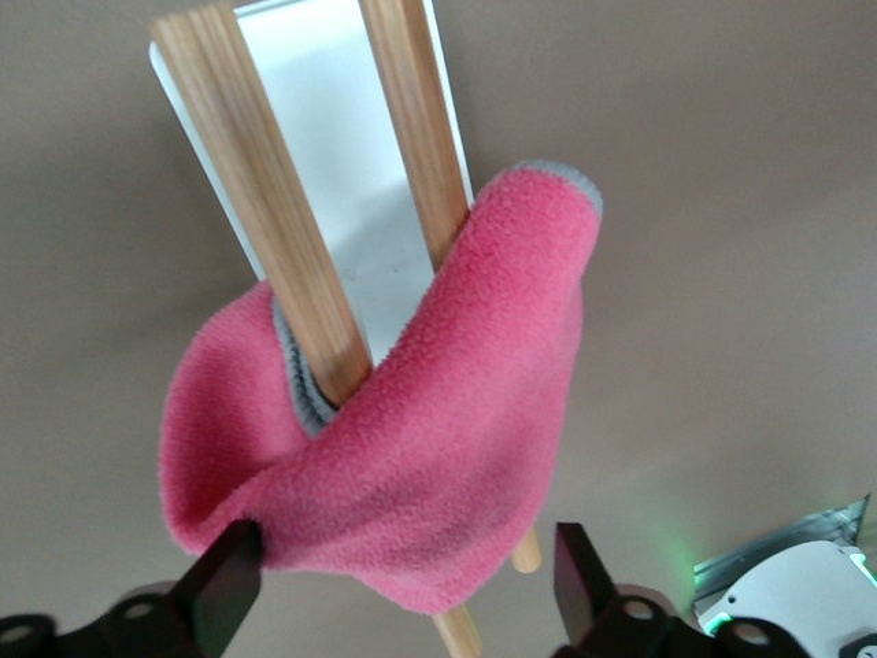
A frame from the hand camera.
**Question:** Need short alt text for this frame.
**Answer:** Pink fuzzy cloth draped over wooden bars

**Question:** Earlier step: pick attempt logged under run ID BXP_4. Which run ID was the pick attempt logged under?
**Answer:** BXP_4

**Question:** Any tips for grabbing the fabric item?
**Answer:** Pinch a loose fold, avoiding the wood.

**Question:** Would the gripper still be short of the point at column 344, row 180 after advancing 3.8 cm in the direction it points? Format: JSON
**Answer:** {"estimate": true}

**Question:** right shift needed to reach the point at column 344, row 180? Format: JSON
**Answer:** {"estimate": false}

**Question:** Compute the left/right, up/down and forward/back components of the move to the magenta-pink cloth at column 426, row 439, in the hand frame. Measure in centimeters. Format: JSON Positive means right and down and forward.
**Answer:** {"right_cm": 0.6, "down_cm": -3.8, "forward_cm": -2.4}

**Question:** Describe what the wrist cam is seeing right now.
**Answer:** A fuzzy pink cloth with grey edging is draped around light wooden bars, with a flat white panel behind them. Black gripper fingers show at the bottom, and a white device with green lights sits at the lower right. The background is a plain beige-brown surface.

